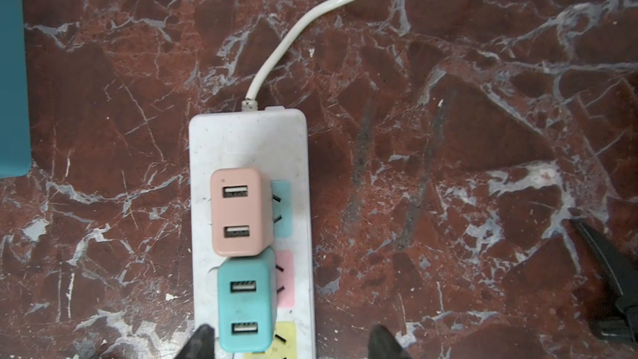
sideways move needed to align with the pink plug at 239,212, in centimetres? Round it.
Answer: 2cm to the left, approximately.
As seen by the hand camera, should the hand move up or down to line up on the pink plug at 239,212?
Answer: I'd say up.
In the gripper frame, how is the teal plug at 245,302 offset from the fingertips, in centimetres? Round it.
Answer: The fingertips will meet the teal plug at 245,302 after a gripper-frame move of 2cm to the left, 2cm down and 3cm forward.
